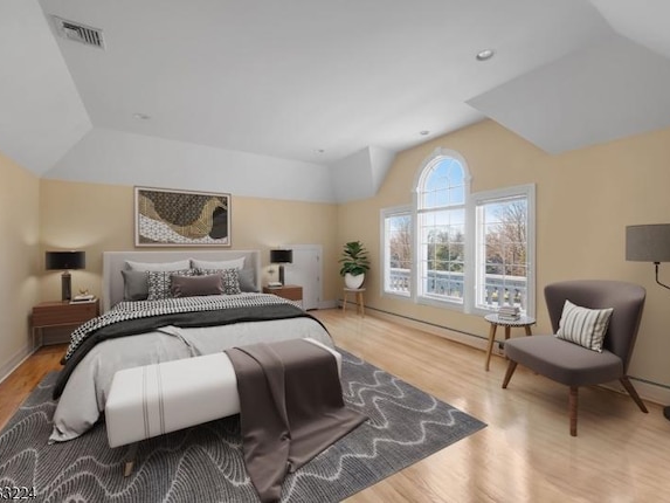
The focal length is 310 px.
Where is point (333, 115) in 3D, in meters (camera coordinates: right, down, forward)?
(-0.01, -1.57, 3.62)

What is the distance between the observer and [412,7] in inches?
77.4

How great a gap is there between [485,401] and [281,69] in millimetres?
3259

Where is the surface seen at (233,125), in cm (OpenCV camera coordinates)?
(-126, -156, 395)

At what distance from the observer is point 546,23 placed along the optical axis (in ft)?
6.73

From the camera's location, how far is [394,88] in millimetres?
2974

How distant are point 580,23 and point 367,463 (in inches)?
123

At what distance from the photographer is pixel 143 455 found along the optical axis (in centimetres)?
192

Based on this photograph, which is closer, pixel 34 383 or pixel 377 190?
pixel 34 383

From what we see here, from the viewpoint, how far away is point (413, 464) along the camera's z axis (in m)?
1.81

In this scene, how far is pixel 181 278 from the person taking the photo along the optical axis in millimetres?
4032

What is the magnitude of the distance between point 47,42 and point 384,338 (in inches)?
170

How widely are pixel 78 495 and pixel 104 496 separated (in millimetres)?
133

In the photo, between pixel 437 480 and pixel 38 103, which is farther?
pixel 38 103

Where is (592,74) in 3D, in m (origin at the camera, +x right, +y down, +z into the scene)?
(2.05, -1.41, 2.40)

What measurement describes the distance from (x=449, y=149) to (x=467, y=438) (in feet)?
11.3

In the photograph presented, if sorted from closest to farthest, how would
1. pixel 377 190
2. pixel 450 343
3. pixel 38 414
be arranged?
pixel 38 414 → pixel 450 343 → pixel 377 190

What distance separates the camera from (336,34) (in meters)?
2.23

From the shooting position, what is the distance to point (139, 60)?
102 inches

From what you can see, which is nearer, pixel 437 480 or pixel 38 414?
pixel 437 480

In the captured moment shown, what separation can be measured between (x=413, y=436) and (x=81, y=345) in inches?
102

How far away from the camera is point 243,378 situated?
6.68ft

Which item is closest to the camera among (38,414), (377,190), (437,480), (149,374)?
(437,480)
